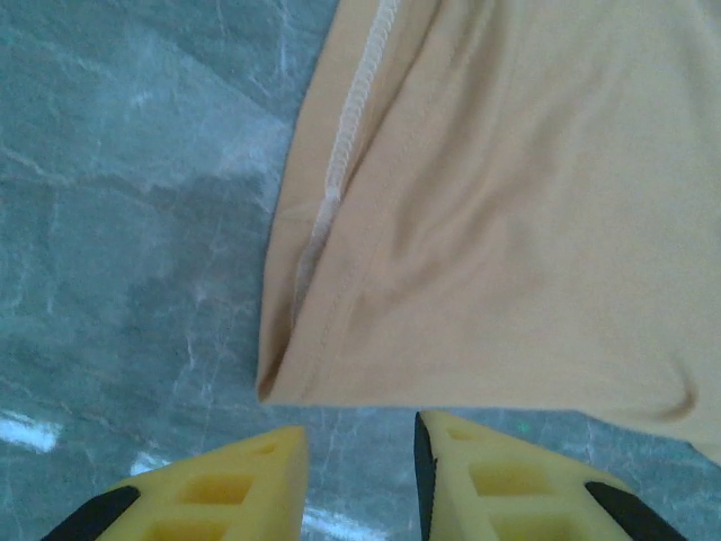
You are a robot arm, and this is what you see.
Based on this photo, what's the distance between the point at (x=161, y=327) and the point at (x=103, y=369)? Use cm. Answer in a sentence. The segment joining the point at (x=161, y=327) and the point at (x=103, y=369) has a length of 2.1 centimeters.
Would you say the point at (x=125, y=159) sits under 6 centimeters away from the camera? No.
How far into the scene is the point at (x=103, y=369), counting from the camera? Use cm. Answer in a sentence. The point at (x=103, y=369) appears at a camera distance of 13.1 centimeters.
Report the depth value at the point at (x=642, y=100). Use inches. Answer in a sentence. Looking through the camera, the point at (x=642, y=100) is about 6.9 inches away.
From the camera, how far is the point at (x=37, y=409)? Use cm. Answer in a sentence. From where the picture was taken, the point at (x=37, y=409) is about 12.7 centimeters away.
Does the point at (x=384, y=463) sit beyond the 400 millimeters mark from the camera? No.
